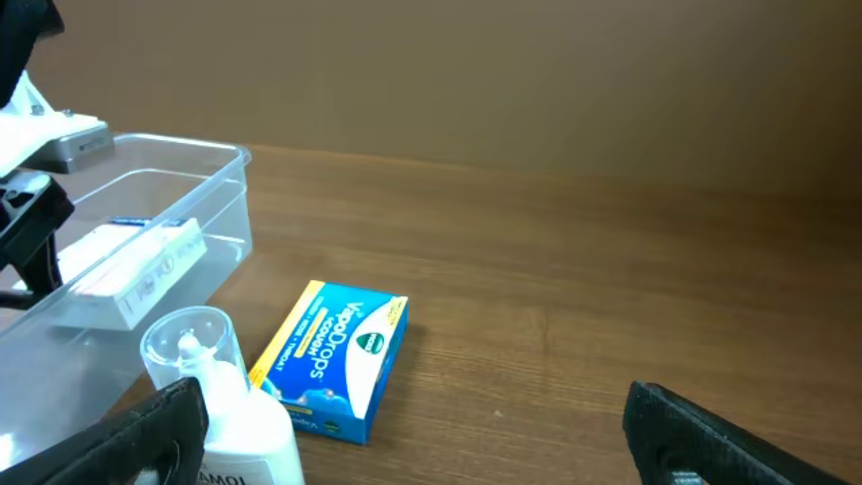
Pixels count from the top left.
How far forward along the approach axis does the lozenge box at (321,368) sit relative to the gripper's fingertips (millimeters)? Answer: around 146 mm
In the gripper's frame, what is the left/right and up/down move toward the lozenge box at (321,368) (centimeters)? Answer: left 6.8 cm, then down 11.7 cm
